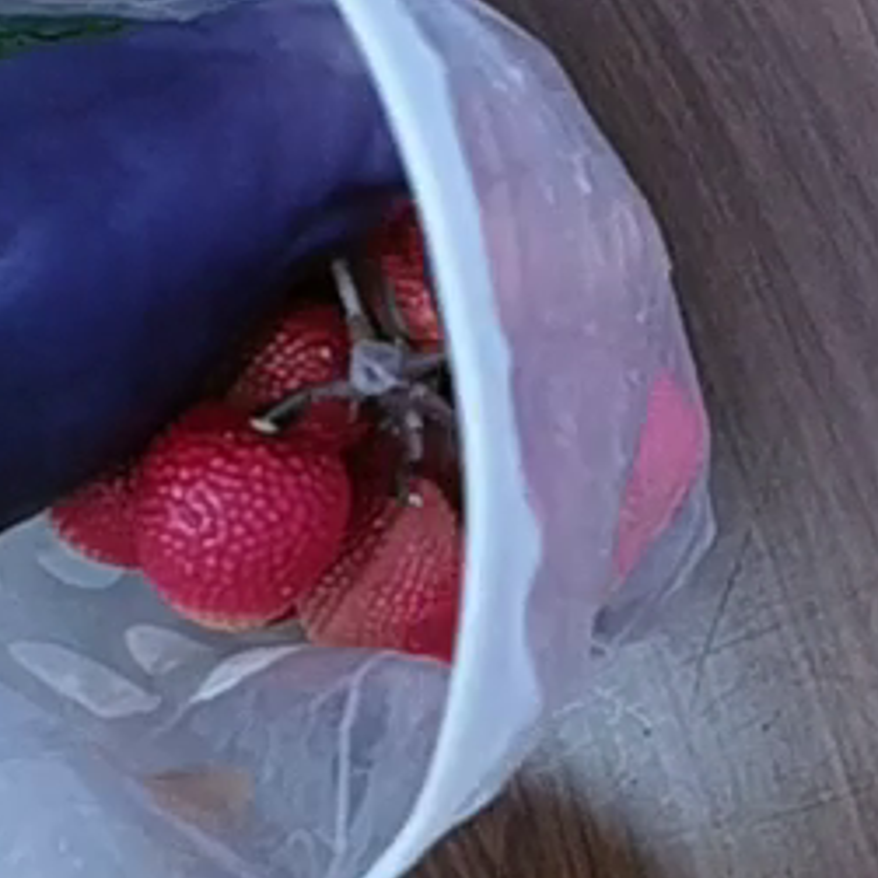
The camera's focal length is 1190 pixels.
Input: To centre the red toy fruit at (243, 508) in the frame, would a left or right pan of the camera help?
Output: Left
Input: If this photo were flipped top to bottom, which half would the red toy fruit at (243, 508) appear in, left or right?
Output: Left
